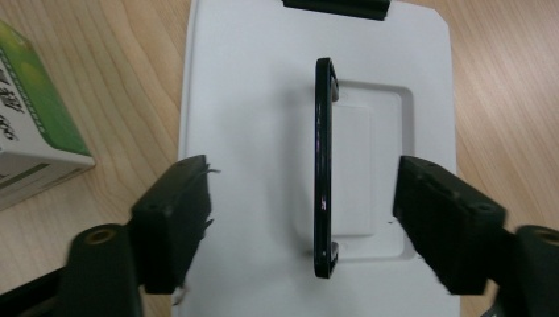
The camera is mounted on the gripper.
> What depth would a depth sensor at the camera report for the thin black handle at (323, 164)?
About 131 mm.
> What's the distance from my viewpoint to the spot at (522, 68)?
About 243 mm.
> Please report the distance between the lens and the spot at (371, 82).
About 183 mm.
